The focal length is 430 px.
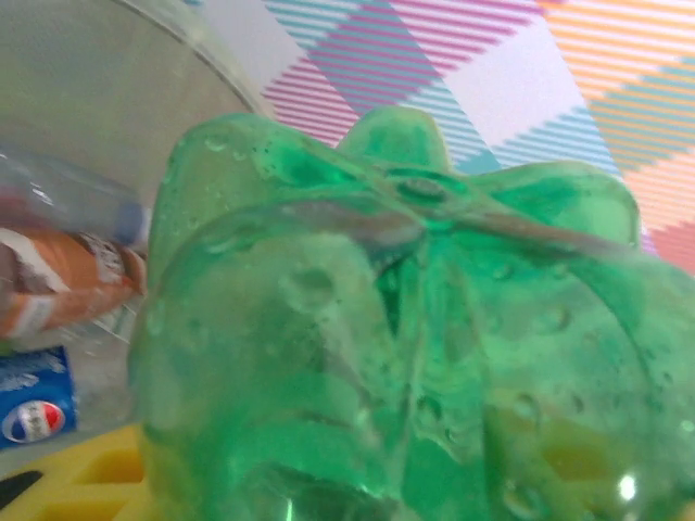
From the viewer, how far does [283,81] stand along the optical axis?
0.413 m

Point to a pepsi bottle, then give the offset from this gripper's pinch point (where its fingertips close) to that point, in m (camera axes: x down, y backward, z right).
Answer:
(38,407), offset (0.049, -0.151, -0.176)

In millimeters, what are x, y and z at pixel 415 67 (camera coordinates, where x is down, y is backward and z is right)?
(-170, -371, 65)

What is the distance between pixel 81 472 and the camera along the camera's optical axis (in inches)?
2.43

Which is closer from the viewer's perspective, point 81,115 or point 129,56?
point 129,56

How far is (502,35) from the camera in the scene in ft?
1.095

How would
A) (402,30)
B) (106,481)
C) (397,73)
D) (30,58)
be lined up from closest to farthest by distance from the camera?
(106,481) < (30,58) < (402,30) < (397,73)

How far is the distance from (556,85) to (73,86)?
0.361m

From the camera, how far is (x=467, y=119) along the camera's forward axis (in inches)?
15.61

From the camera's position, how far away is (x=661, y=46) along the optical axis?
0.314m

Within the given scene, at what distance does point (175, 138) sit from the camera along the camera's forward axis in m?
0.298

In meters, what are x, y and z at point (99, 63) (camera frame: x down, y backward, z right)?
(-0.119, -0.253, -0.145)

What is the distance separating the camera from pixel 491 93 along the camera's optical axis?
0.372m

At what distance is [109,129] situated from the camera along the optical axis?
300 mm

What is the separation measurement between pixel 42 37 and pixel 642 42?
399mm

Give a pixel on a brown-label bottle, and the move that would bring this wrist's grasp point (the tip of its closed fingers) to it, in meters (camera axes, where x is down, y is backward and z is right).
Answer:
[66,282], offset (-0.024, -0.142, -0.154)

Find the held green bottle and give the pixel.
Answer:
[414, 327]

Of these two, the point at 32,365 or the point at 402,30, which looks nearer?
the point at 32,365

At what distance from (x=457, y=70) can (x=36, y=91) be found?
0.313m

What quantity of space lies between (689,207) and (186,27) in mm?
465
